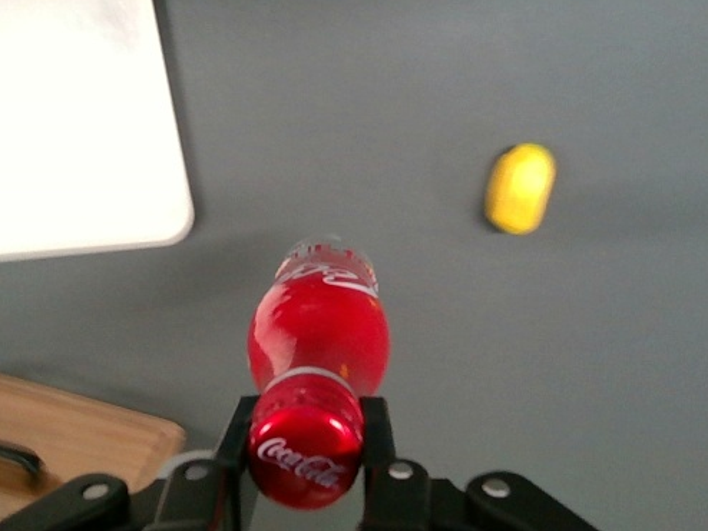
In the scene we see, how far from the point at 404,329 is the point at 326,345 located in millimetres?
416

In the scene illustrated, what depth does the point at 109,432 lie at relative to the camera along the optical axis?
564 mm

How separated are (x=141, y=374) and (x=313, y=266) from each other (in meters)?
0.45

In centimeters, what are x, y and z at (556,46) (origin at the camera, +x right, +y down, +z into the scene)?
(17.6, -19.1, 47.4)

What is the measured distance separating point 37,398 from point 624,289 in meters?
0.61

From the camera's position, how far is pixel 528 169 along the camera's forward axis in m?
0.47

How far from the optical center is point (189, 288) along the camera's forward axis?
0.55m

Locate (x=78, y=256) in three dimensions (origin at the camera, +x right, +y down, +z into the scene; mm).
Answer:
(-272, -8, 535)

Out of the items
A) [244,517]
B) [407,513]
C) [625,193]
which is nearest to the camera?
[407,513]

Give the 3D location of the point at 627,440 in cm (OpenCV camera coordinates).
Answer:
(30.9, 19.8, 63.9)

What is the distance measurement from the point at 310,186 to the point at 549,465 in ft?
1.40

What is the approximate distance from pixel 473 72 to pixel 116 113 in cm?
32.0

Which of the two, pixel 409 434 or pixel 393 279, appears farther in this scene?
pixel 409 434

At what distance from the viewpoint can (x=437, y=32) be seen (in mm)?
467

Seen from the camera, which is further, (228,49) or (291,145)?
(291,145)

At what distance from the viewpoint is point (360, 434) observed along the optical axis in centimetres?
12.6

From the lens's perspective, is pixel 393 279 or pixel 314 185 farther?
pixel 393 279

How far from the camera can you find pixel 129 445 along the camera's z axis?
21.98 inches

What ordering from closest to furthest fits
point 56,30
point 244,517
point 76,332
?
point 244,517 < point 56,30 < point 76,332

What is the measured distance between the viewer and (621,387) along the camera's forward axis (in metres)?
0.61

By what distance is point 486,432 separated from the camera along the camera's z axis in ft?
2.06

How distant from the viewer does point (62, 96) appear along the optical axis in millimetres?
476

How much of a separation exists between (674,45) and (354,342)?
0.47 meters
